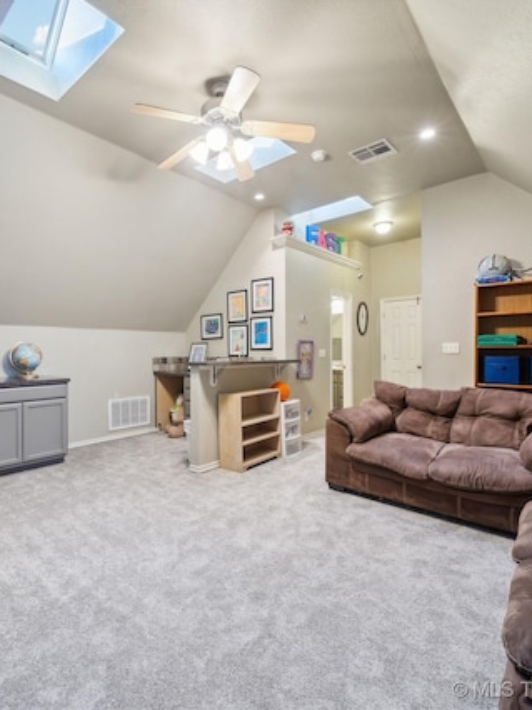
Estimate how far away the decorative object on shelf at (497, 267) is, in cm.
371.3
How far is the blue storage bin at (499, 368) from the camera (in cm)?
360.7
